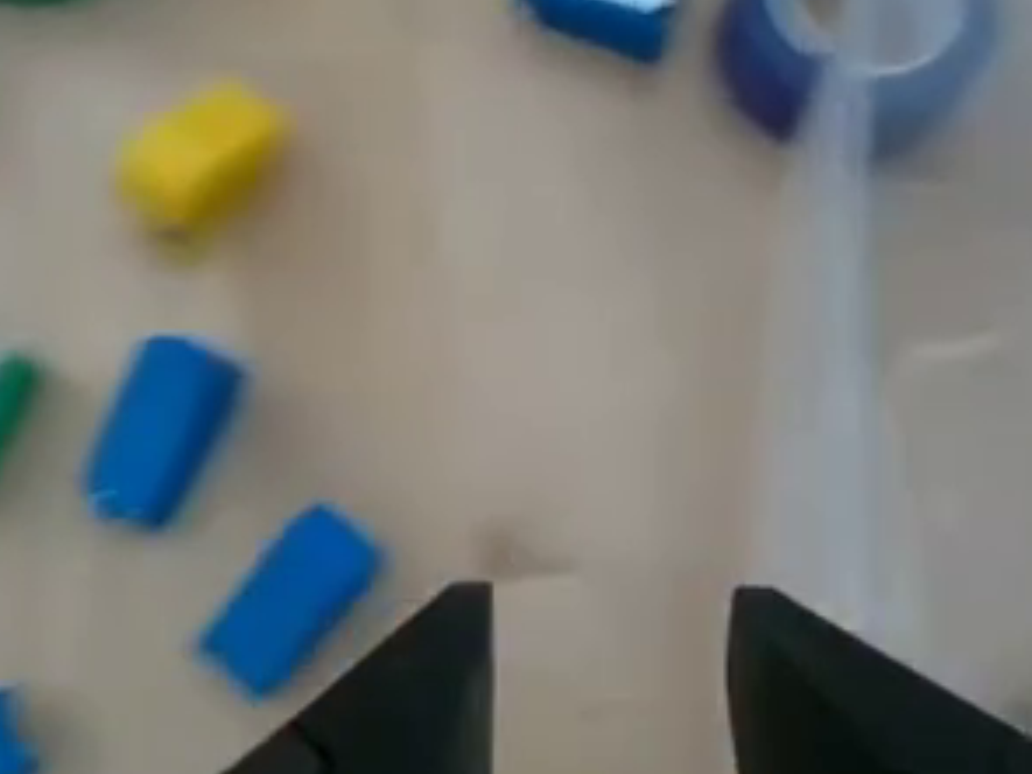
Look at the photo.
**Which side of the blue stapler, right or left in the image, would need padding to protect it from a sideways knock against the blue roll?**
Right.

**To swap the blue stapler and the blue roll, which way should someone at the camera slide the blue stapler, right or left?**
Right.

